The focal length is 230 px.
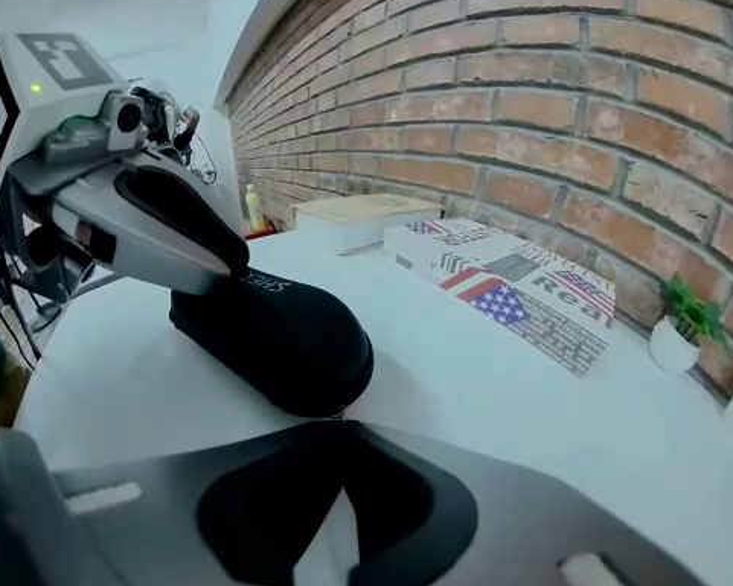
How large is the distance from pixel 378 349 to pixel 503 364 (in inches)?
3.73

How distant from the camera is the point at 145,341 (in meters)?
0.152

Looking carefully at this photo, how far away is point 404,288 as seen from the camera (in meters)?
0.239

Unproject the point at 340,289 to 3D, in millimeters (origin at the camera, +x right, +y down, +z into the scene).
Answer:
(-26, -3, 233)

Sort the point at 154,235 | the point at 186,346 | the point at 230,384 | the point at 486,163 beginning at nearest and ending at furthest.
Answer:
the point at 154,235, the point at 230,384, the point at 186,346, the point at 486,163

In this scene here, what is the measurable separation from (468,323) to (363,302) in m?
0.096

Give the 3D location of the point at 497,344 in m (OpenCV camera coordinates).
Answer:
(0.107, 0.040, 0.173)

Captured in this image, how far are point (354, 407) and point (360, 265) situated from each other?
0.183 meters

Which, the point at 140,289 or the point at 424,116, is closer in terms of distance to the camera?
the point at 140,289

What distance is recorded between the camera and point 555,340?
15.5 centimetres

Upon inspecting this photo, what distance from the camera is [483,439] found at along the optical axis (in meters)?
0.109

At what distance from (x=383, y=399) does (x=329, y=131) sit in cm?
70.8

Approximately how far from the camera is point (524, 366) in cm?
15.3

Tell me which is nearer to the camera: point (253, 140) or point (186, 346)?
point (186, 346)

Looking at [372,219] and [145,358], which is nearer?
[145,358]

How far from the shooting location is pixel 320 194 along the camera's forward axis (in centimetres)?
73.1

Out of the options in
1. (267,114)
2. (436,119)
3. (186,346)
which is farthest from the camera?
(267,114)

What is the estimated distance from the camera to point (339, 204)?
14.32 inches

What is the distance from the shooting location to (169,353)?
145 mm

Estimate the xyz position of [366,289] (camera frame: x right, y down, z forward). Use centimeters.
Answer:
(0.0, -0.3, 23.4)

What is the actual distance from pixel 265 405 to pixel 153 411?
8.1cm

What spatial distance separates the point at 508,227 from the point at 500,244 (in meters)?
0.066

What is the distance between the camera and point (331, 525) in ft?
0.283
